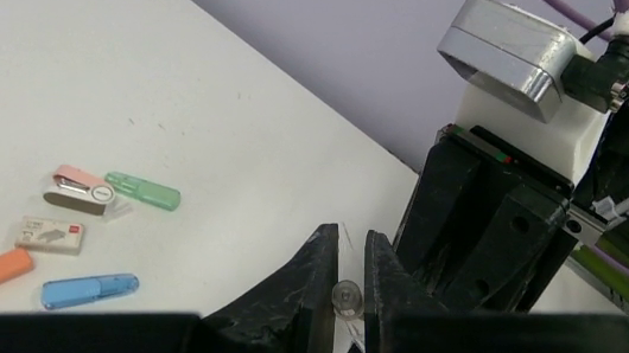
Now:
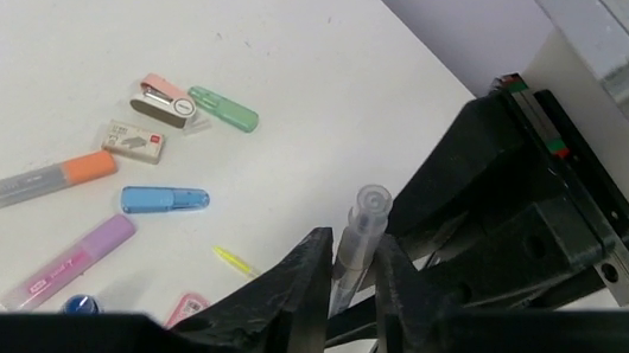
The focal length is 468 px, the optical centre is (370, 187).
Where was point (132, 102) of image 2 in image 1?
[45, 195]
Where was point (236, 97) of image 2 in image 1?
[155, 178]
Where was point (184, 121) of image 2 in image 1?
[103, 208]
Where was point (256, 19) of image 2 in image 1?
[167, 102]
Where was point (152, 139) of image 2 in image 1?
[71, 229]
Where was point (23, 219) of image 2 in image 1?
out of view
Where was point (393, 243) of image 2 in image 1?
on the gripper
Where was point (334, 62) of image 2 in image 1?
[248, 133]
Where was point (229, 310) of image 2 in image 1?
on the gripper
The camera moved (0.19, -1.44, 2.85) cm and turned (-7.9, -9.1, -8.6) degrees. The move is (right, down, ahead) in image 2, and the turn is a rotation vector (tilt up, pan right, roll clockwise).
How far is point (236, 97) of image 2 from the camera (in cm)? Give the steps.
Same point in image 1: (155, 178)
Lens distortion: small
With the camera's turn undone = (155, 178) rotated by (7.9, 9.1, 8.6) degrees = (245, 90)
Shift in x = 245 - 236 = 9 px, too small to triangulate
Depth by eye ≈ 57.6 cm
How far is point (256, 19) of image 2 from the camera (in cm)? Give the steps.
Same point in image 1: (167, 102)
Lens distortion: small
With the camera's turn undone = (167, 102) rotated by (7.9, 9.1, 8.6) degrees = (263, 16)
Shift in x = 263 - 256 = 7 px, too small to triangulate
Depth by eye ≈ 63.5 cm
